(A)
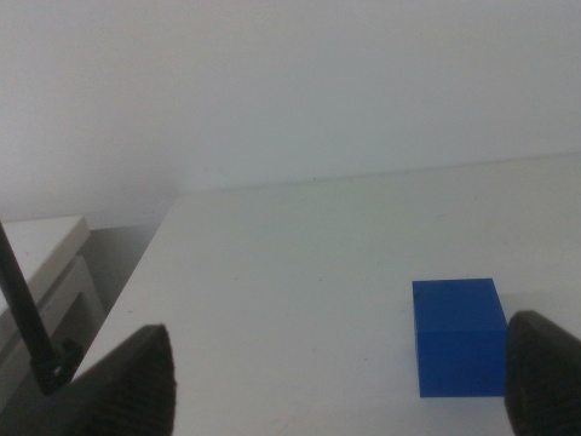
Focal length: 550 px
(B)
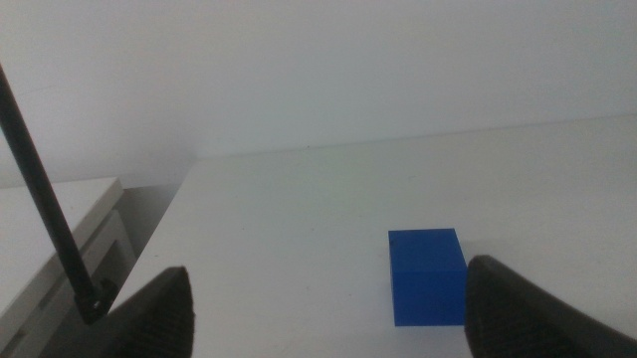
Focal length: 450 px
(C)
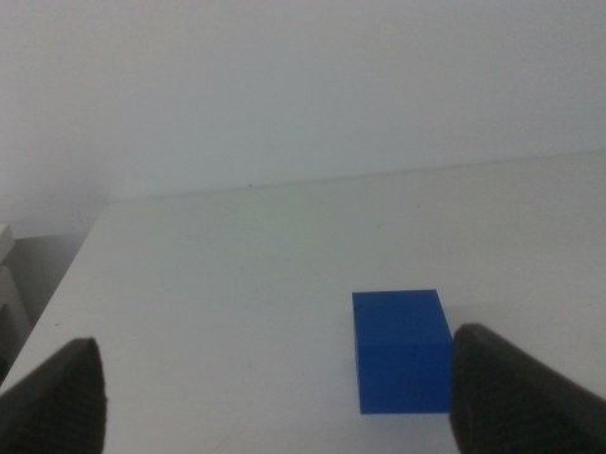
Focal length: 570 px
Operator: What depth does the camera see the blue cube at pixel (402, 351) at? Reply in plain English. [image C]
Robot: Around 30.8 cm.
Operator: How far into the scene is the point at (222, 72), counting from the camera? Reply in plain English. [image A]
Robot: Estimated at 60.4 cm.
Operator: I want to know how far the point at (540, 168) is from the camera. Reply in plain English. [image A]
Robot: About 58.6 cm from the camera.
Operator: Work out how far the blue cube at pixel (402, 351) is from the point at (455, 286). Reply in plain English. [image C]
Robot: I get 15.1 cm.
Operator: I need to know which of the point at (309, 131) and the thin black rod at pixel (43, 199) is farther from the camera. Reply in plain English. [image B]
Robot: the point at (309, 131)
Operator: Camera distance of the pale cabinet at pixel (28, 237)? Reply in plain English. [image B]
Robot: Maybe 52.7 cm.
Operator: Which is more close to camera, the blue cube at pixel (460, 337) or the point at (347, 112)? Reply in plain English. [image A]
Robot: The nearer one is the blue cube at pixel (460, 337).
